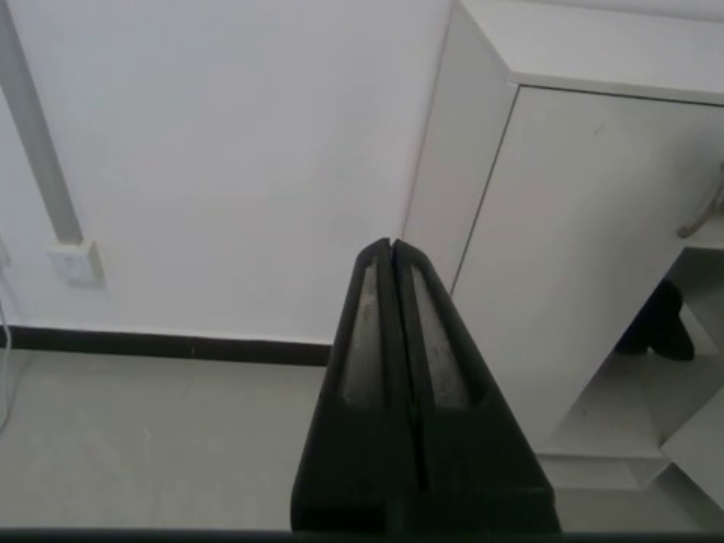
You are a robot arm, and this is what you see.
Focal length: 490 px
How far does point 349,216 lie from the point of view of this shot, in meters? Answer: It's about 0.801 meters away.
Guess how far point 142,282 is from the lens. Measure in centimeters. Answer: It's roughly 88.0 centimeters from the lens.
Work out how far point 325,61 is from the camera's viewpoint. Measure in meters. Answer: Estimated at 0.644 meters.
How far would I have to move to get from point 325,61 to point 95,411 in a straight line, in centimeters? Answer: Around 74.9 centimeters.
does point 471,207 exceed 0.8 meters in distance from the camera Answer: no
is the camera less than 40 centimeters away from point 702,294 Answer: no
